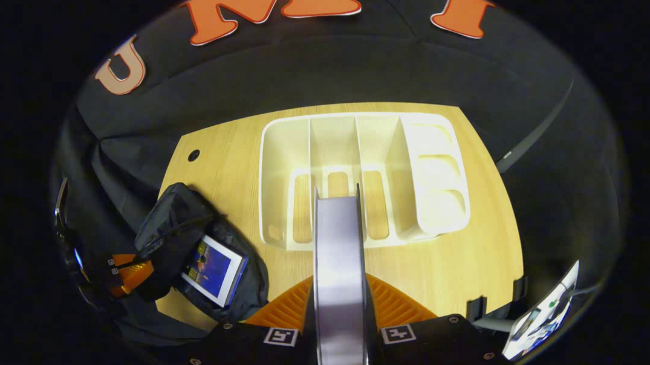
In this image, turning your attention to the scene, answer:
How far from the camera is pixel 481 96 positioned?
1.376 feet

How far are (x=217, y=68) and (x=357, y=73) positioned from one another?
361mm

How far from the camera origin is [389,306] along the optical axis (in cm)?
8.3

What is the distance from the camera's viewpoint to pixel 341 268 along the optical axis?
0.11m

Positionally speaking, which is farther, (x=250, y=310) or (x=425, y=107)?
(x=425, y=107)

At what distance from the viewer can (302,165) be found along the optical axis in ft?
1.51

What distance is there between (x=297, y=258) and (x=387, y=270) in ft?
0.65

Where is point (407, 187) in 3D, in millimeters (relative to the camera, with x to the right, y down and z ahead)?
(136, 7, 300)

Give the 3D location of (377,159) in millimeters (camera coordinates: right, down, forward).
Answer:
(121, -61, 437)

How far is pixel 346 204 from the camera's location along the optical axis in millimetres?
124

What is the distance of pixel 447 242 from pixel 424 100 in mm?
499

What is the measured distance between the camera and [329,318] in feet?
0.29

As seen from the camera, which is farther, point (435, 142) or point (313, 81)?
point (313, 81)

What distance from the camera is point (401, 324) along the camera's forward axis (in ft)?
0.21

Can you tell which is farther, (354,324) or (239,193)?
(239,193)

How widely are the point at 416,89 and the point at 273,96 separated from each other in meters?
0.43

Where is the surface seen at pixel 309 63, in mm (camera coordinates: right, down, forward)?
(-41, -332, 392)

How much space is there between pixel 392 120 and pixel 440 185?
0.15m

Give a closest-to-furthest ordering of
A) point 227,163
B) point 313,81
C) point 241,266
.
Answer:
point 241,266
point 313,81
point 227,163

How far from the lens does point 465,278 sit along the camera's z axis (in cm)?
30.8

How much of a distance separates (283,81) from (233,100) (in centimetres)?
17.6

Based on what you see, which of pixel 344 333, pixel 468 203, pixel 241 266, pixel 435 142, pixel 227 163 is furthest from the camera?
pixel 227 163

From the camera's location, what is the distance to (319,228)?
11.8cm
